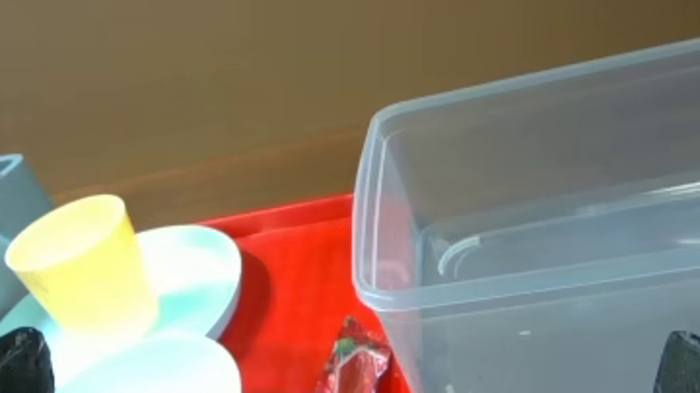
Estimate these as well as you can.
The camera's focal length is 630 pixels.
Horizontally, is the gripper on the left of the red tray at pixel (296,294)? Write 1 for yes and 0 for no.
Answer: 0
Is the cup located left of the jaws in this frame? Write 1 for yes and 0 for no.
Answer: 1
